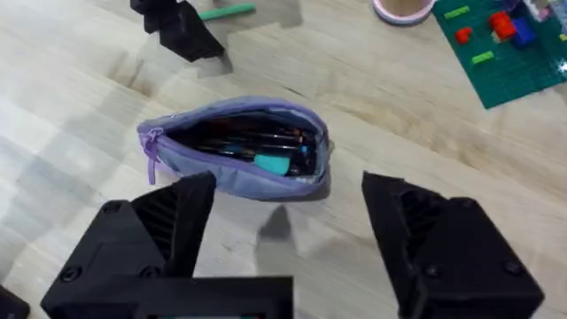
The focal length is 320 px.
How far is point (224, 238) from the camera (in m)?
0.387
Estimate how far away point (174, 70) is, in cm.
44.8
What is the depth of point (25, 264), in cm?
40.4
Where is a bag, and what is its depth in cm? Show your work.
Location: (244, 181)
Endpoints: (143, 147), (328, 147)
Size in the image = 328 − 143 = 185 px
True size ≈ 19.0 cm
Distance from the camera = focal length × true size / size in the image = 320 × 19.0 / 185 = 32.9 cm
